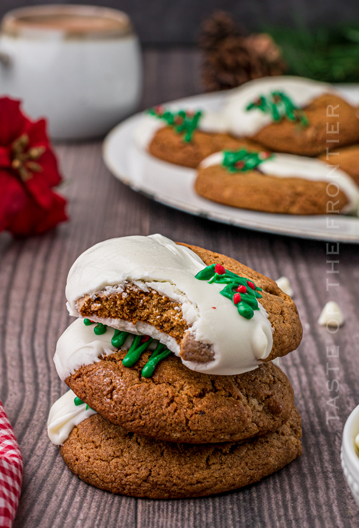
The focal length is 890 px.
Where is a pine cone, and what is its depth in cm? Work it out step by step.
Pixel: (235, 54)
Edges: (199, 43), (284, 68)
Apparent size = √((284 − 199)² + (68 − 43)²) = 89 px
Physical size ≈ 5.5 cm
Depth = focal length × physical size ÷ apparent size = 890 × 5.5 ÷ 89 = 55.0 cm
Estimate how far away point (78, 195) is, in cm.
41.9
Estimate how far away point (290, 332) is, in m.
0.23
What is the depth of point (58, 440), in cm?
23.6
